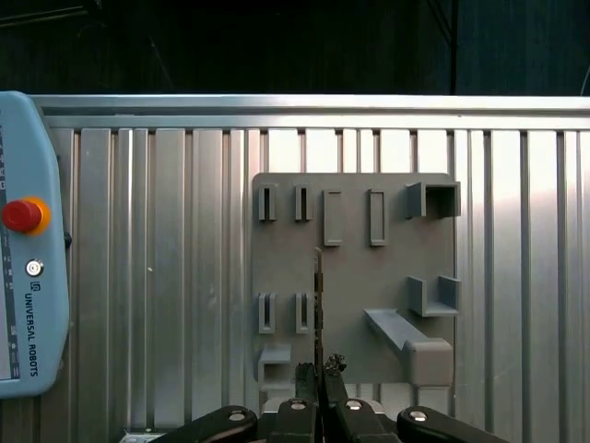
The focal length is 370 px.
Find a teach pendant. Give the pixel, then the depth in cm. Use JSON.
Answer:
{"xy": [29, 276], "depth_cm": 34.5}

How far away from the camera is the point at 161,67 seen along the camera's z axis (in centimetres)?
119.7

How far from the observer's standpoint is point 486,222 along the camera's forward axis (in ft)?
1.262

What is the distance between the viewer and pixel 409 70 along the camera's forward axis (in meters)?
1.203

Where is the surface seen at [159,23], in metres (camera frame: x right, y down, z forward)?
(-0.443, -0.673, 1.202)

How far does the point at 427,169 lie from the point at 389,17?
1.062 meters

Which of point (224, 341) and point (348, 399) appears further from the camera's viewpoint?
point (224, 341)

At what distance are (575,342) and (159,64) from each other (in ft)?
4.208

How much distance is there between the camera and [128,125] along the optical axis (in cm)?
38.4

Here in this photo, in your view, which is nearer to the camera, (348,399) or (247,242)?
(348,399)

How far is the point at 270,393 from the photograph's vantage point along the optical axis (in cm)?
37.8

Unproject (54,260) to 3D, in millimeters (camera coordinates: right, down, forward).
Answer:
(-228, 33, 346)

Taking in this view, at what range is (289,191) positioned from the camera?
37.8cm

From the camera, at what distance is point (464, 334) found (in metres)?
0.382

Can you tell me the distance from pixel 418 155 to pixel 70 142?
0.367 m

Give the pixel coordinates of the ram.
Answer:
[318, 295]

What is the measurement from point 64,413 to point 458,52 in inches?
54.75

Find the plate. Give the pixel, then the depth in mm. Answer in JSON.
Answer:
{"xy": [355, 231], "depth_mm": 377}

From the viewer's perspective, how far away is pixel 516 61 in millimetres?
1219

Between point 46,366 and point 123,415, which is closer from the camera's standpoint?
point 46,366
